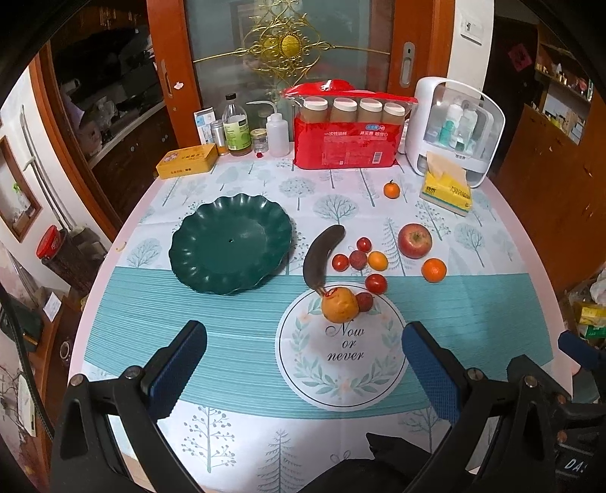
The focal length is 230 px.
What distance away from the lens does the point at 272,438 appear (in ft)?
0.790

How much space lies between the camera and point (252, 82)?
1.839 ft

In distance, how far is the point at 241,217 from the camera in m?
0.475

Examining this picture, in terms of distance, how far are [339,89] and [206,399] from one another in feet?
2.124

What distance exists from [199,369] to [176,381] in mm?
273

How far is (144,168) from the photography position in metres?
1.336

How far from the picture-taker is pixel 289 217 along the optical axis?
0.476 meters

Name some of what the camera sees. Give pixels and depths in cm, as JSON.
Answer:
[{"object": "white organiser", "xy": [454, 128], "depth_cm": 48.4}, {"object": "smaller mandarin", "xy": [391, 189], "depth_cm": 49.8}, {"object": "red package", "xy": [344, 144], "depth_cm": 51.9}, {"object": "apple", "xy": [414, 239], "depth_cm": 37.8}, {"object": "worktop", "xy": [492, 235], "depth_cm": 44.5}, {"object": "blackened banana", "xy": [322, 254], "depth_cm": 39.0}]

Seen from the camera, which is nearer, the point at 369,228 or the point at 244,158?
the point at 369,228

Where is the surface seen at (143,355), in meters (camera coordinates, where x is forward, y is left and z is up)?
(0.303, 0.268, -0.166)

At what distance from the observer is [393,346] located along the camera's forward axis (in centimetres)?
31.6

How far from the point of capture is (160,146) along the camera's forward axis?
59.07 inches

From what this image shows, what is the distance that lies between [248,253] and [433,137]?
0.551m

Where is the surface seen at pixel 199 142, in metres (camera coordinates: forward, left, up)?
(0.700, 0.365, 0.410)

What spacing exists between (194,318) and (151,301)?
10.5cm

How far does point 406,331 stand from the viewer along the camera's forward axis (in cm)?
10.5

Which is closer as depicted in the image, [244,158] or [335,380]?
[335,380]

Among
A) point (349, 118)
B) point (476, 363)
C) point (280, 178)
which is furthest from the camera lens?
point (280, 178)
